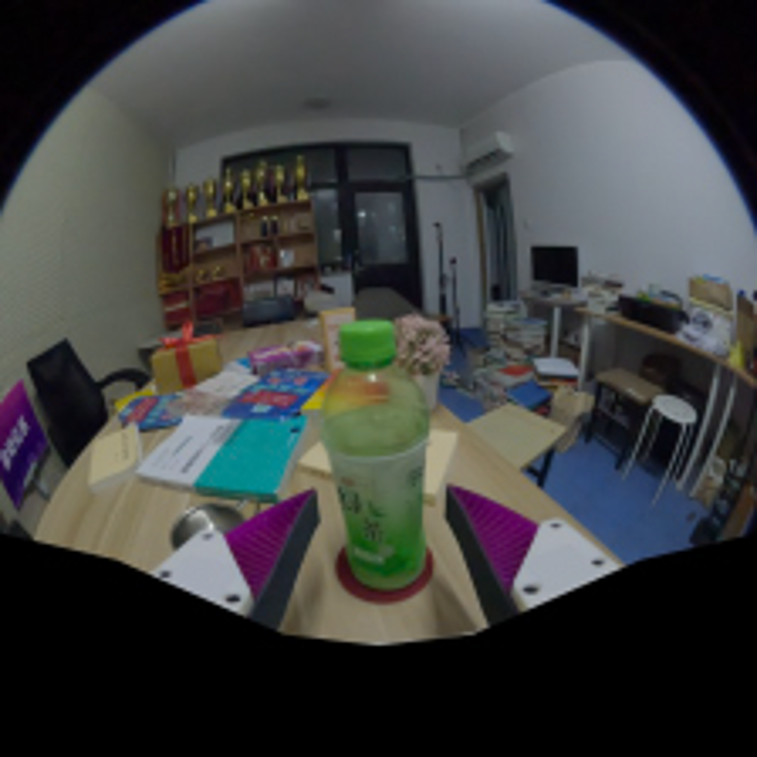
(1) Sliding the dark monitor toward the green bottle seen at column 373, row 413? Push it left or right, as the camera sees it?
Solution: Left
(2) To move the dark monitor toward the frame edge it is already nearest, should the wrist yaw right or left?
Solution: Left
(3) In OpenGL-style texture coordinates with v = 0 at the bottom of the image, which has the smaller v, the green bottle seen at column 373, row 413 or the dark monitor?
Solution: The green bottle
(4) Splitting the picture with one vertical line so the teal book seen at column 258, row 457 and the green bottle seen at column 373, row 413 land on different sides, which side gets the green bottle seen at column 373, row 413: left or right?
Solution: Right
